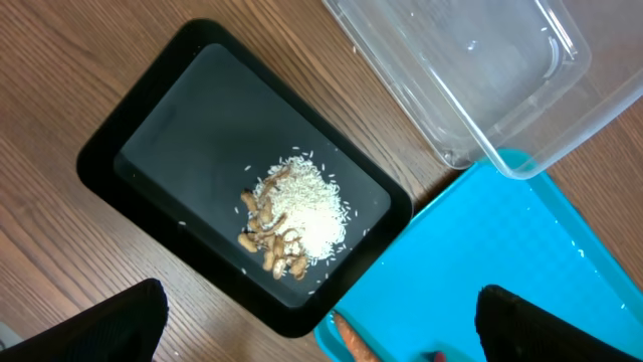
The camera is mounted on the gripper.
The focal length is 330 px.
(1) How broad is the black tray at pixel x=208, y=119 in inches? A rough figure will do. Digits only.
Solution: 11
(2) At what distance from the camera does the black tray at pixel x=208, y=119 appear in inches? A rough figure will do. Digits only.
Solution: 13
